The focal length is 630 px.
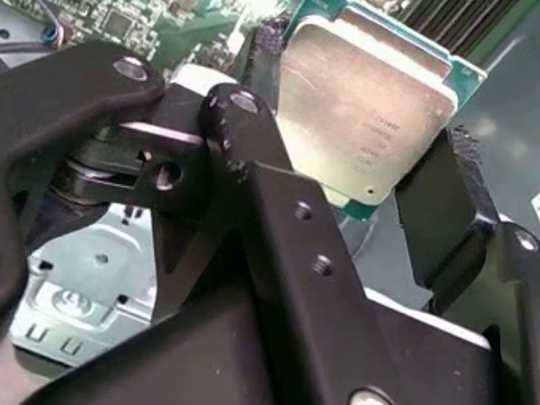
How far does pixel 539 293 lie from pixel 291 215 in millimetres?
47

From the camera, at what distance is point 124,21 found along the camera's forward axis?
30.9 centimetres

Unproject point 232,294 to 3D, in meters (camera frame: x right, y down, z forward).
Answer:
(-0.005, 0.012, 0.082)

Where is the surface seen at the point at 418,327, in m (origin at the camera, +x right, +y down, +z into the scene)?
(0.022, 0.018, 0.092)

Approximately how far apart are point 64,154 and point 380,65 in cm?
7.6

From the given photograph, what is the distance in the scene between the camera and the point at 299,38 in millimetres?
144

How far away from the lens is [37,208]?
0.102 meters

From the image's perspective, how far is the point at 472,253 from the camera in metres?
0.127

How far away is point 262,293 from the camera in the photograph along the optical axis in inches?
3.16

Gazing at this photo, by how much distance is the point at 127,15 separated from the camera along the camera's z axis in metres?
0.306

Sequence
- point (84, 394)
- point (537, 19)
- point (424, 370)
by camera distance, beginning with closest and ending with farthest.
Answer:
point (84, 394) < point (424, 370) < point (537, 19)

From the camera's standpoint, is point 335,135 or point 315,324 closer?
point 315,324

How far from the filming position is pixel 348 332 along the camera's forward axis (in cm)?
7.4

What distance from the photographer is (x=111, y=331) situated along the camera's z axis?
33.2 centimetres

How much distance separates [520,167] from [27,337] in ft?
0.843

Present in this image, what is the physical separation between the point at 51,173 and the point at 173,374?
0.140ft

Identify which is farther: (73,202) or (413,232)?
(413,232)

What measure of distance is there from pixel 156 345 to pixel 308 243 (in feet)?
0.080

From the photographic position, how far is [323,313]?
0.075 meters

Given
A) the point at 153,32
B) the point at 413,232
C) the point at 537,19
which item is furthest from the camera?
the point at 153,32

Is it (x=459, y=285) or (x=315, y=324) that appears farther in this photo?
(x=459, y=285)

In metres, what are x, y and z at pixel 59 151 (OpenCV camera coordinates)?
(-0.030, -0.007, 0.092)

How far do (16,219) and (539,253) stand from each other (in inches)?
3.59
